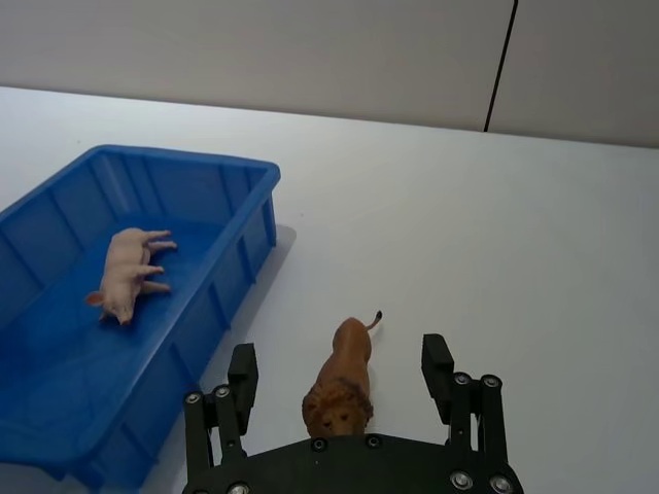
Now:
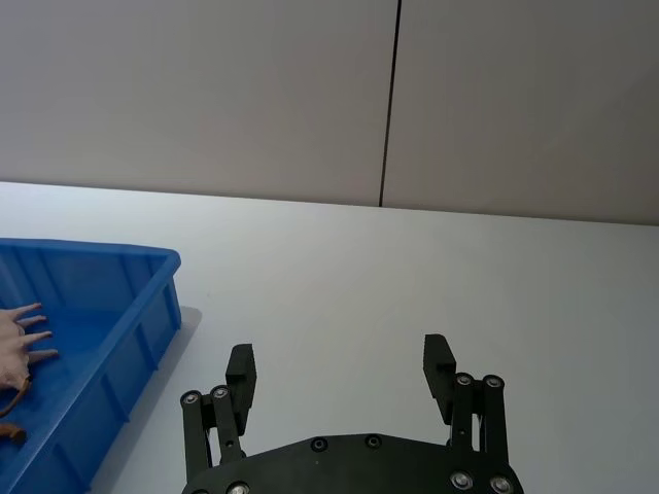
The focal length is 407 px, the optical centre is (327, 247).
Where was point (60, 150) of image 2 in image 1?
[155, 62]
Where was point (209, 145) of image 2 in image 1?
[304, 57]
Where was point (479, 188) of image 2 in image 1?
[613, 114]
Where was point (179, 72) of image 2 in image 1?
out of view
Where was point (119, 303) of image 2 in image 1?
[217, 216]
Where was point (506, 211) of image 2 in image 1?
[642, 143]
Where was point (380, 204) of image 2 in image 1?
[486, 129]
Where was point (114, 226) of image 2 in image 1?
[208, 141]
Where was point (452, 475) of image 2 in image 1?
on the gripper
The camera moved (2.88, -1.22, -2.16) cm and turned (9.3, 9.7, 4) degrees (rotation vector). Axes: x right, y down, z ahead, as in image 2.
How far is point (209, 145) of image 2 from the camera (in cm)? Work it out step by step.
Match in image 1: (304, 57)
Lens distortion: small
With the camera's turn undone = (304, 57) rotated by (-9.3, -9.7, -4) degrees = (226, 133)
Disparity in x = 226 - 209 = 17 px
Pixels from centre = 226 - 327 = -101 px
Depth = (focal length * move right - pixels from centre * move ahead) / disparity = (407 * 2.88 - (-101) * (-2.16)) / 17 = (1172.16 - 218.16) / 17 = 954 / 17 = 56.1 cm
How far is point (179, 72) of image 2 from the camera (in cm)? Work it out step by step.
Match in image 1: out of view, so can't triangulate
Depth: about 50.3 cm
